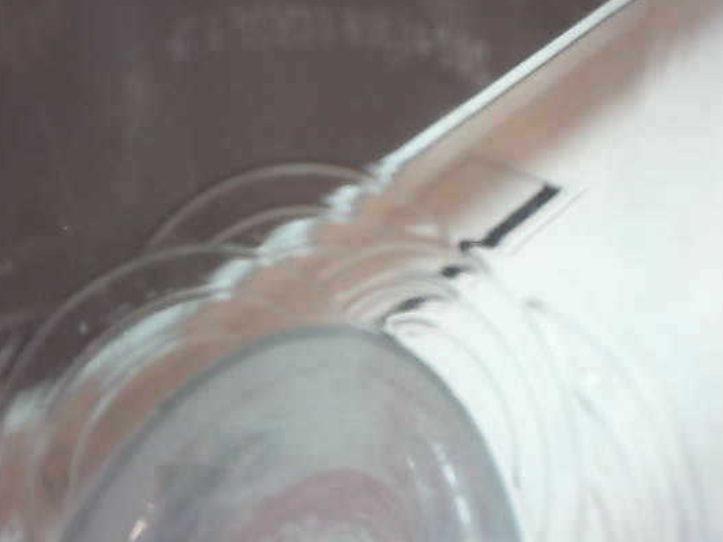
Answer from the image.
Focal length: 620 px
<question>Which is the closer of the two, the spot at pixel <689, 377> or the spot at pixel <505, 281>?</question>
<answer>spot at pixel <689, 377></answer>
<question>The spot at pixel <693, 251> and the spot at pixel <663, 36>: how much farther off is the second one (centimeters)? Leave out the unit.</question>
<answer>19.4</answer>
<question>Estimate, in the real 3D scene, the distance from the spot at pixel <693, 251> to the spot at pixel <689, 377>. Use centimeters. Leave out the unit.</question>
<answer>9.1</answer>
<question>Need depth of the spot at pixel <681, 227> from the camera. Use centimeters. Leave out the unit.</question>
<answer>37.2</answer>
